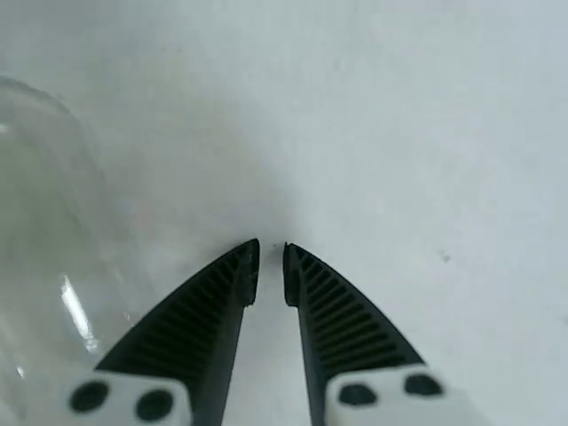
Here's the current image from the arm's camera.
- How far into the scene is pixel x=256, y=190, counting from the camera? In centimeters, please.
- I'd estimate 15.0 centimeters.
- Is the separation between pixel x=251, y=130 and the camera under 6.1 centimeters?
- no
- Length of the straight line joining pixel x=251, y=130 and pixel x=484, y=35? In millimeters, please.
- Straight line: 89 millimeters.
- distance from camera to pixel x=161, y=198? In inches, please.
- 5.7 inches or so.
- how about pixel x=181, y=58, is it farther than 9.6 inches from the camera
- no
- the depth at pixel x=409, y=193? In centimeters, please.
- Pixel x=409, y=193 sits about 15.7 centimeters away.
